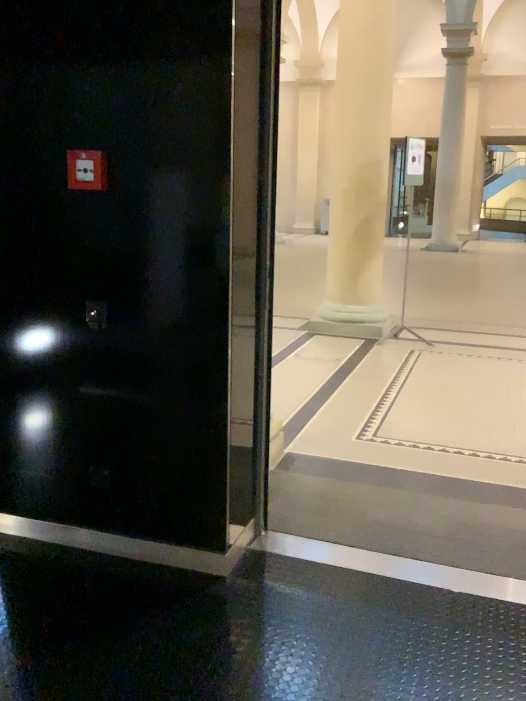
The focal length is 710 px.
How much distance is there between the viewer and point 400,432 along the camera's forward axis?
416 cm

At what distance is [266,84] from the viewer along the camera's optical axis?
2550 mm

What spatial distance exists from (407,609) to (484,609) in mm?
264

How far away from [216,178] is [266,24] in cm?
61

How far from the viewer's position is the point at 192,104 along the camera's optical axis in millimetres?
2321

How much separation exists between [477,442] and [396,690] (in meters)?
2.11

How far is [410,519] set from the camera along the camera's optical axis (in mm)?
3125

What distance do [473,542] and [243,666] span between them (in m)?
1.18

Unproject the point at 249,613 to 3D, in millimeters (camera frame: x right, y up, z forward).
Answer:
(-45, -891, 2463)

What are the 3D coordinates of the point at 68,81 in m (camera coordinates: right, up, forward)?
(-0.67, 0.93, 2.44)

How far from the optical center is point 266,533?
2.97 m

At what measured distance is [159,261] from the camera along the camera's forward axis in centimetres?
249

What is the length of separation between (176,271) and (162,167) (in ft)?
1.17

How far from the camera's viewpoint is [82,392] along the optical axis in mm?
2696

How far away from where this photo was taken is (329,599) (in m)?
2.54

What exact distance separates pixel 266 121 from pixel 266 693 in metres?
1.89

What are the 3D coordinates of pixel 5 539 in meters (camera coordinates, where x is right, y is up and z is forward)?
(-1.02, -0.75, 2.86)

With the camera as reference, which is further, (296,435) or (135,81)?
(296,435)

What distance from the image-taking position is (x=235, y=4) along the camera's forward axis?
2.21 m
